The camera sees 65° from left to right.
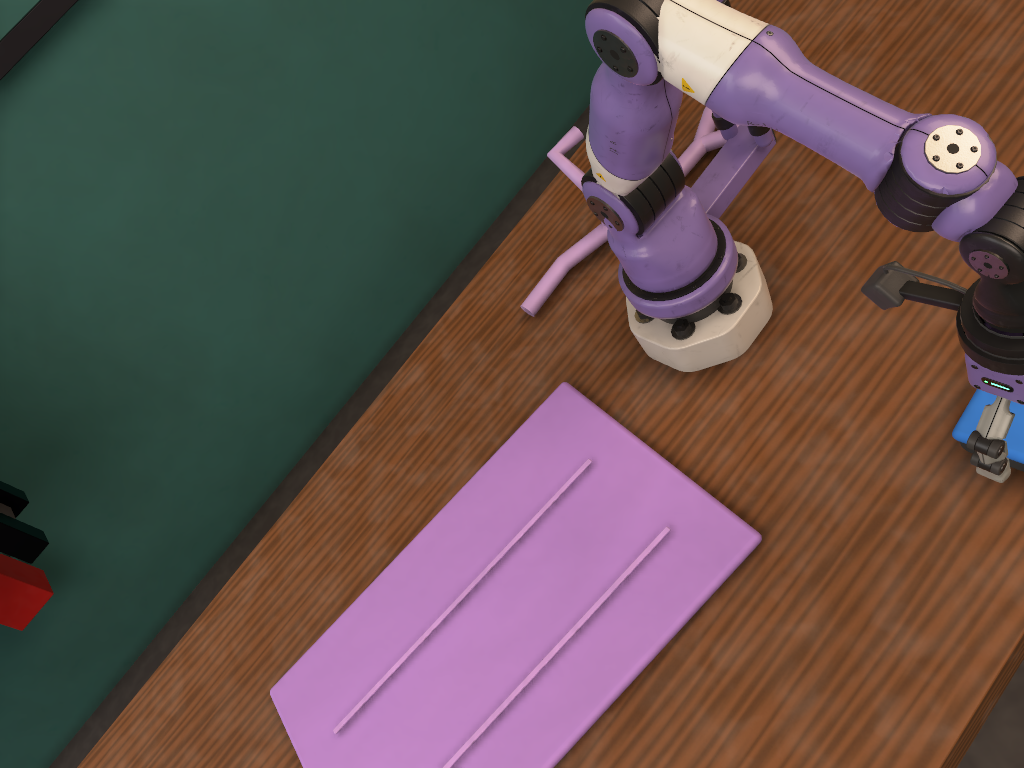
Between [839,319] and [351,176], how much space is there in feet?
4.985

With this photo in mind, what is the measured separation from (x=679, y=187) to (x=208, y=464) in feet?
5.561

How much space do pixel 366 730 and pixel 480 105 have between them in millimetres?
1799

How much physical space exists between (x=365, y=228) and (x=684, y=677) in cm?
167.0

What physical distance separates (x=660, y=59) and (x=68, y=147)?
152.8cm

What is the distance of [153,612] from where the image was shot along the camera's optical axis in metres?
2.142

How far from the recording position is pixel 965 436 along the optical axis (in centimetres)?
65.0

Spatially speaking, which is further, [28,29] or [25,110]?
[25,110]

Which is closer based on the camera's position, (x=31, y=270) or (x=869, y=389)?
(x=869, y=389)

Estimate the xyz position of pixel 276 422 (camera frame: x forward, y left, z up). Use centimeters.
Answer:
(217.1, 63.2, -10.3)

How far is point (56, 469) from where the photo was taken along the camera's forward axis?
1.845 meters

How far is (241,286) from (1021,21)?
163.7 centimetres

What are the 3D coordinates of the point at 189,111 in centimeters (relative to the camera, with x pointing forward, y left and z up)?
(174.9, 69.8, 58.9)

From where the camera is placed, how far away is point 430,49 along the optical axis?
2062 mm

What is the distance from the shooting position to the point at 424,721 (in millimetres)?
779

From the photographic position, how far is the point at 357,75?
6.440 ft

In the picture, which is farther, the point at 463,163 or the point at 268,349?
the point at 463,163

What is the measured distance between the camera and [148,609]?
212.9cm

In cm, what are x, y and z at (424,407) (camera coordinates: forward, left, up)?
(102.8, 11.1, -3.0)

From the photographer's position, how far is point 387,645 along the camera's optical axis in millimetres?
848

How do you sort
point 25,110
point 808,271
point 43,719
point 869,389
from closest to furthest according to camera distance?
point 869,389
point 808,271
point 25,110
point 43,719

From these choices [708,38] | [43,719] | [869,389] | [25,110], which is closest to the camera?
[708,38]

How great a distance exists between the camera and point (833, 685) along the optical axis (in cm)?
63.3
